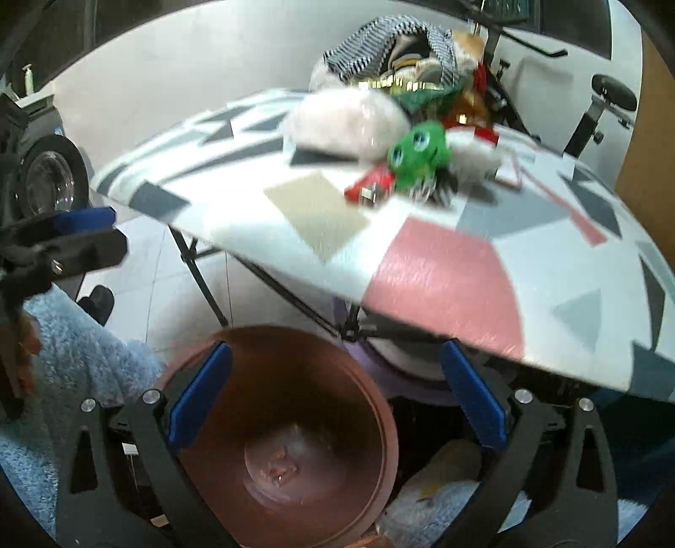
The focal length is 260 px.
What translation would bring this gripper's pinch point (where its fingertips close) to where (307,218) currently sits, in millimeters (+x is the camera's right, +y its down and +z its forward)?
(-19, -68, 26)

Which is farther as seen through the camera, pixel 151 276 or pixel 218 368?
pixel 151 276

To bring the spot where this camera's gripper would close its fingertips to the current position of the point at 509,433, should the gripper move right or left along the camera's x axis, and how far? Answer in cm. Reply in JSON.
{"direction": "right", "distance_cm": 4.9}

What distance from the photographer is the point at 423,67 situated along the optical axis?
555 millimetres

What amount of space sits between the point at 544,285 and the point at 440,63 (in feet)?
2.611

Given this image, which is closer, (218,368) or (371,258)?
(218,368)

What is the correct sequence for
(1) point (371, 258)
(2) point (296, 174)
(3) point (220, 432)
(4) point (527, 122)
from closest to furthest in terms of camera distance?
(1) point (371, 258) → (2) point (296, 174) → (3) point (220, 432) → (4) point (527, 122)

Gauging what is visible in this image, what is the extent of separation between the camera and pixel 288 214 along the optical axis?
0.159 meters

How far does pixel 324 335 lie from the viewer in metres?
0.638

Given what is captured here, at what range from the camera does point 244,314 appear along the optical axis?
27.17 inches

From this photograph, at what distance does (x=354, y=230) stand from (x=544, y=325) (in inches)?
4.66

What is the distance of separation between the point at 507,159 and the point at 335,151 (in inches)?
7.97

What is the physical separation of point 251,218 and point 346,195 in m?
0.063

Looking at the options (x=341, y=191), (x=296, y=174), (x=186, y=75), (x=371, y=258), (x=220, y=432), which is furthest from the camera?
(x=186, y=75)

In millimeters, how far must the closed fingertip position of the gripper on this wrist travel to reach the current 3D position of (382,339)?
279

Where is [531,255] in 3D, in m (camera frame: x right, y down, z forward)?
(0.123, -0.010, 0.132)

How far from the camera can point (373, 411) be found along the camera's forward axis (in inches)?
8.71

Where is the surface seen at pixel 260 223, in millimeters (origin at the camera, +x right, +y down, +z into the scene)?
(-48, -29, 156)

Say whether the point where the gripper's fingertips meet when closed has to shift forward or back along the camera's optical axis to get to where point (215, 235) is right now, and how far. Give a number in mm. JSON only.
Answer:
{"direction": "forward", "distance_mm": 27}

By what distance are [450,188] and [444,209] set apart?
16 mm

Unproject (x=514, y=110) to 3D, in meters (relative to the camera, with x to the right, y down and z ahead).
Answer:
(0.764, -0.692, 0.760)

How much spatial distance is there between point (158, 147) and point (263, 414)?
0.495 metres

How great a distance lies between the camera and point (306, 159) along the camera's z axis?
220mm

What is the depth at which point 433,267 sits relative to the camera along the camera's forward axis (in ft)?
0.417

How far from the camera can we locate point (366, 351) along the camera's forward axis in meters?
0.412

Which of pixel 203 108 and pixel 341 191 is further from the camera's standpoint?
pixel 203 108

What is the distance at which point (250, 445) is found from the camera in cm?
38.0
